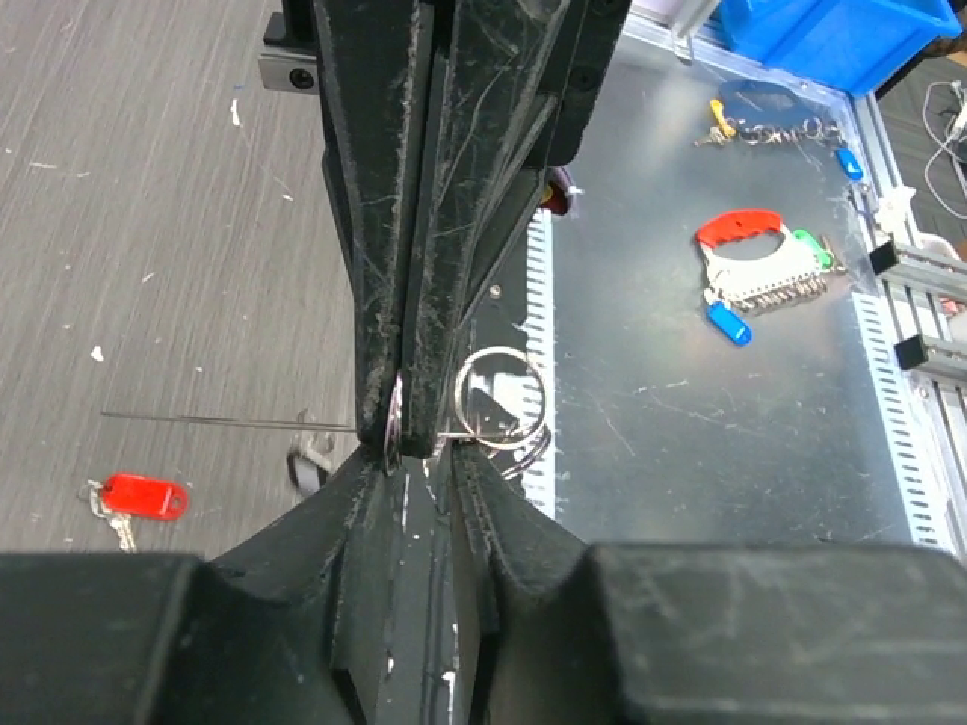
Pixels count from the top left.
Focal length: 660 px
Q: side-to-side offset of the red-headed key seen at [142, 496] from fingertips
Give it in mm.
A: Looks like 166 millimeters to the left.
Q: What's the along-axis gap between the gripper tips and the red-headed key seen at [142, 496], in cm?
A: 10.6 centimeters or so.
